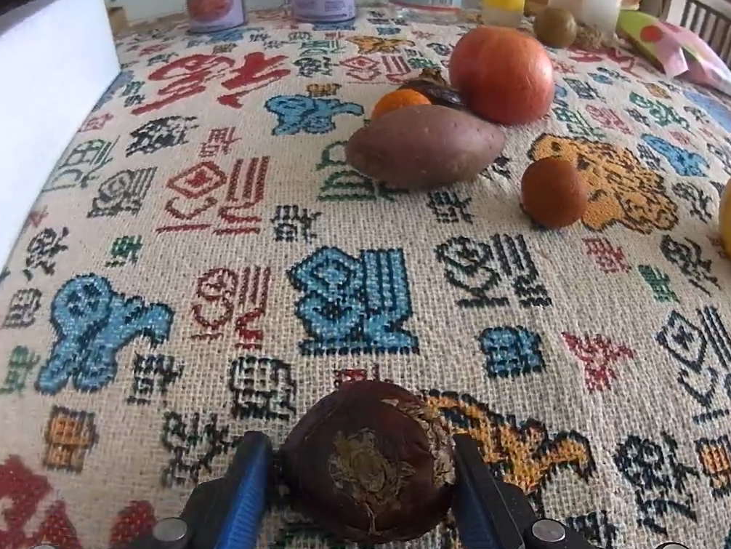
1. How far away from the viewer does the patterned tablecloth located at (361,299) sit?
16.2 centimetres
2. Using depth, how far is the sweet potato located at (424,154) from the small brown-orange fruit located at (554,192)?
5.7 centimetres
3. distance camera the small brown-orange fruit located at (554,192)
17.0 centimetres
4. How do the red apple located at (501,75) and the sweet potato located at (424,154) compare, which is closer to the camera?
The sweet potato
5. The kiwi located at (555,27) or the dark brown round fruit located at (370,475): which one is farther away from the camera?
The kiwi
